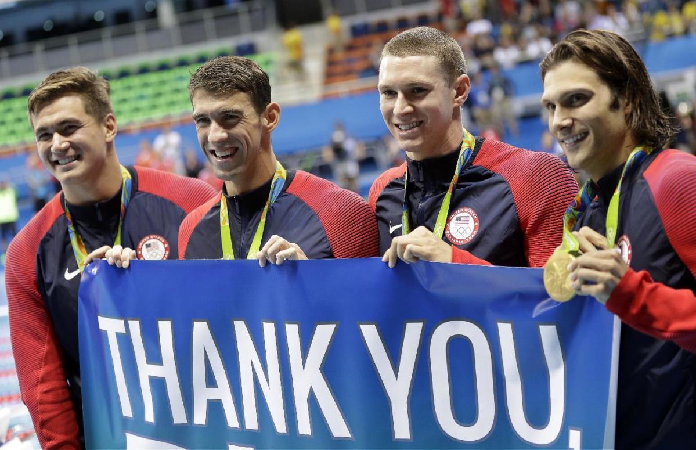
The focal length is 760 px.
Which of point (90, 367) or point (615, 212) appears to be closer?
point (615, 212)

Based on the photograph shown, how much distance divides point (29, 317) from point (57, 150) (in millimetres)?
710

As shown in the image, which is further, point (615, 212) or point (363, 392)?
point (363, 392)

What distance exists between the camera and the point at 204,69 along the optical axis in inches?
115

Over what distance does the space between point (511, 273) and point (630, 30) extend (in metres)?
16.3

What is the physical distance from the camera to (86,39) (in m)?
24.9

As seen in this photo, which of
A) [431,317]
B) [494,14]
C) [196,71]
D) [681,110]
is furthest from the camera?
[494,14]

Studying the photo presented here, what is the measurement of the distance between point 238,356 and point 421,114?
1.09m

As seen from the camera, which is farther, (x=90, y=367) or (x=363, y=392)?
(x=90, y=367)

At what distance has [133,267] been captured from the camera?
3.01 meters

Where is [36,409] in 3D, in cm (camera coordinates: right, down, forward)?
(-126, 75, 309)

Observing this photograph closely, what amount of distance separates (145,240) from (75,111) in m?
0.61

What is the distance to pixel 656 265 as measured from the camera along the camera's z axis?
6.61 ft

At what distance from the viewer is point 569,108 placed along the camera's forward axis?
2.21m

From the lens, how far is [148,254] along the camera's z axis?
3248 mm

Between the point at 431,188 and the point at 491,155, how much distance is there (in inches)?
9.9

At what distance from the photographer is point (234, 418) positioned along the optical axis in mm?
2750

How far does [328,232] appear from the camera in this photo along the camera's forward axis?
2.89 m

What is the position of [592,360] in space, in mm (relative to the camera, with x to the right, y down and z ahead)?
(698, 386, 2180)

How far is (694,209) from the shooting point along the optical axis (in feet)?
6.39

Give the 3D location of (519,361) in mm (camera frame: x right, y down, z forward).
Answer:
(521, 415, 2320)

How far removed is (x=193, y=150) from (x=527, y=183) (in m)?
15.2

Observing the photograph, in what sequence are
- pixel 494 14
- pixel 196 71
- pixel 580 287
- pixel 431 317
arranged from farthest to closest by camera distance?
pixel 494 14, pixel 196 71, pixel 431 317, pixel 580 287
